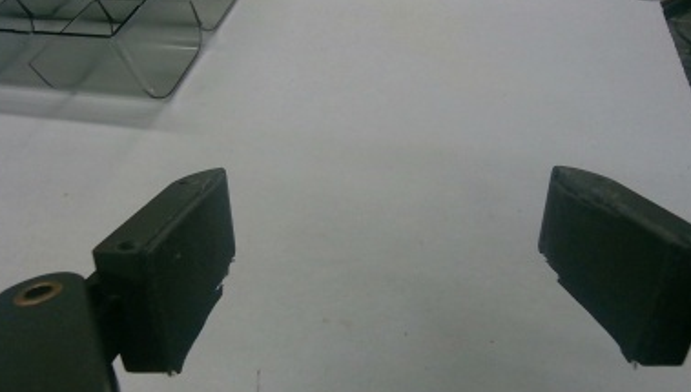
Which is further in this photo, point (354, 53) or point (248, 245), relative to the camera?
point (354, 53)

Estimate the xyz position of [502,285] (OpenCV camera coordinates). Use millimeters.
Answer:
(57, 32, 141)

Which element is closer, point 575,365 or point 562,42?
point 575,365

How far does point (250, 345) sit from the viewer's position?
137mm

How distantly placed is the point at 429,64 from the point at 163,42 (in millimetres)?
138

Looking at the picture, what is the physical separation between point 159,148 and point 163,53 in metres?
0.051

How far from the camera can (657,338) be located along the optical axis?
0.219ft

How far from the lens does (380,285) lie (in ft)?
0.477

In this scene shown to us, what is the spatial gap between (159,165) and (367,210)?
102 millimetres

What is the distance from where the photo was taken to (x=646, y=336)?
67 mm

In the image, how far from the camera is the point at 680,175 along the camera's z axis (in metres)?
0.159

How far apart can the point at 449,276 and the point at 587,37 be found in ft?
0.547

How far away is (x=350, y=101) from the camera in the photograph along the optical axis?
20.1cm

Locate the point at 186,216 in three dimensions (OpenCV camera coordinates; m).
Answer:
(-0.030, 0.004, 0.077)

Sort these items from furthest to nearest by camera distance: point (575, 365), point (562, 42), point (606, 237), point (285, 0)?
1. point (285, 0)
2. point (562, 42)
3. point (575, 365)
4. point (606, 237)

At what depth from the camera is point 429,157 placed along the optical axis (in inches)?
6.95

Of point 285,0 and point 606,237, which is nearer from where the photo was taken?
point 606,237

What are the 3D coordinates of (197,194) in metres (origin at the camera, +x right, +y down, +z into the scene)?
(-0.031, 0.000, 0.083)

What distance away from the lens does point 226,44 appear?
0.238m

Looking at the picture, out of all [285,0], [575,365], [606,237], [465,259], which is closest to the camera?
[606,237]

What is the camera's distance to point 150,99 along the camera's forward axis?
0.216m

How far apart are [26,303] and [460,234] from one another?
131 millimetres

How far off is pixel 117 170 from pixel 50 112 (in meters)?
0.069
